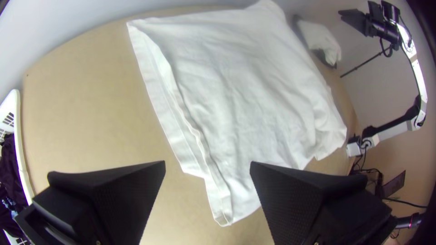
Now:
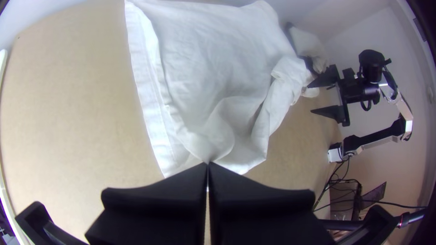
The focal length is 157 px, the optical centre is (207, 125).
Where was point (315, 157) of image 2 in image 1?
[335, 153]
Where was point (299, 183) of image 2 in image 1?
hidden
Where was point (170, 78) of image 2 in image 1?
[189, 102]
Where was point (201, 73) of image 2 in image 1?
[217, 91]
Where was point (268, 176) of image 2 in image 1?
hidden
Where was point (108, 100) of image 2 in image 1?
[132, 133]
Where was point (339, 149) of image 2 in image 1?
[357, 143]
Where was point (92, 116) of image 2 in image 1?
[120, 150]
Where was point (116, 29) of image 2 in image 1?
[125, 58]
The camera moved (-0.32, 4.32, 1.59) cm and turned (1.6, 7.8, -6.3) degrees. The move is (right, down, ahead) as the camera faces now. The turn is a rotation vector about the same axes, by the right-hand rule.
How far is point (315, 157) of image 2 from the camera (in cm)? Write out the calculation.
Same point in image 1: (335, 153)
Lens distortion: too large to triangulate
Depth ~ 42.8 cm
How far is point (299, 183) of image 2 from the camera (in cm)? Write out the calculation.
Same point in image 1: hidden, so can't triangulate
Depth ~ 35.8 cm
